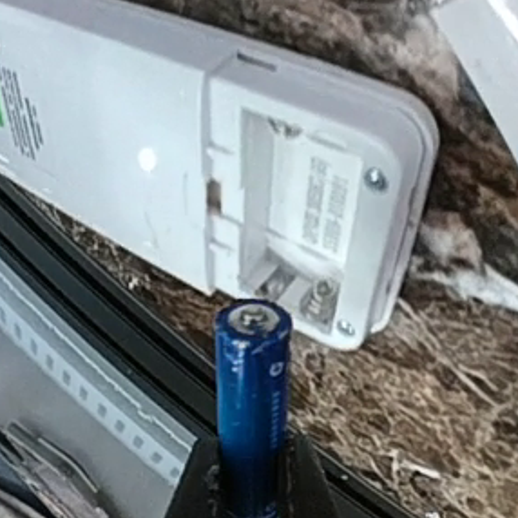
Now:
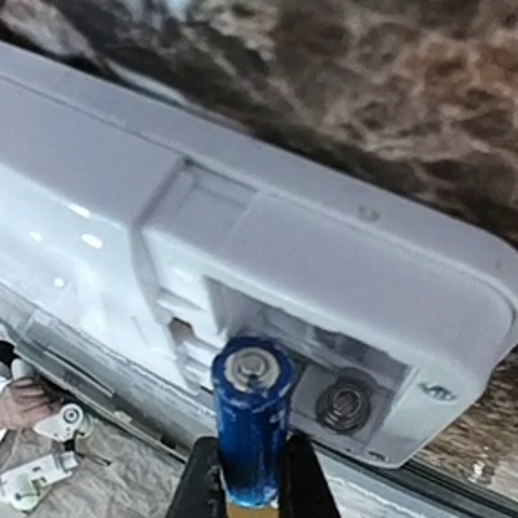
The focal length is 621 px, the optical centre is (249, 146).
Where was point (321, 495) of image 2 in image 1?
on the gripper
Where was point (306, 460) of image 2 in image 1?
on the gripper
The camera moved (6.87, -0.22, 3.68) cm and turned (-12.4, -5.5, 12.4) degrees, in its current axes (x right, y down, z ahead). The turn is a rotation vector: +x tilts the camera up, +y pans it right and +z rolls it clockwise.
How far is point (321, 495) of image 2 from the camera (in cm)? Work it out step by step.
Same point in image 1: it moves with the camera, so can't triangulate
Depth by eye ≈ 7.3 cm
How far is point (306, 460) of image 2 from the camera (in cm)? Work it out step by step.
Same point in image 1: it moves with the camera, so can't triangulate
Depth by eye ≈ 8.2 cm
